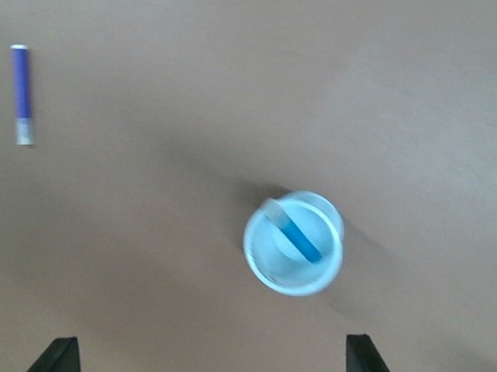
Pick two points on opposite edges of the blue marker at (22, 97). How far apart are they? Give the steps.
True size ≈ 13.2 cm
Opposite edges: (19, 44), (25, 144)
Size in the image = sqrt((25 - 19)^2 + (144 - 44)^2) = 100 px
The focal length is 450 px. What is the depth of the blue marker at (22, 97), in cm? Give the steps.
Depth = focal length * true size / size in the image = 450 * 13.2 / 100 = 59.4 cm
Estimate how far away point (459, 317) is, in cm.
47.6
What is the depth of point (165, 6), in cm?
54.5
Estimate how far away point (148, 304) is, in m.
0.574
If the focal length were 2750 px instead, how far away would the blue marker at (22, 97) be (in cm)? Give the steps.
Depth = focal length * true size / size in the image = 2750 * 13.2 / 100 = 363.0 cm
